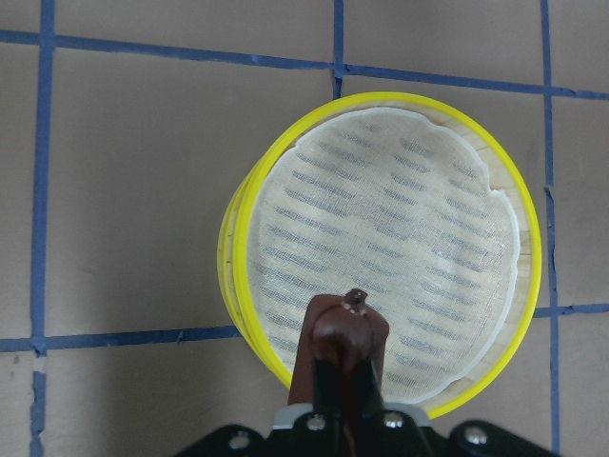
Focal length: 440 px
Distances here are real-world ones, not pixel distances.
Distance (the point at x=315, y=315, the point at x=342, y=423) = 1.7 inches.
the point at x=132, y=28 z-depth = 14.5 inches.
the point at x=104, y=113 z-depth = 14.1 inches.
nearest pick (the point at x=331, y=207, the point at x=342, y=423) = The point at x=342, y=423.
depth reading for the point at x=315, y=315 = 6.3 inches.
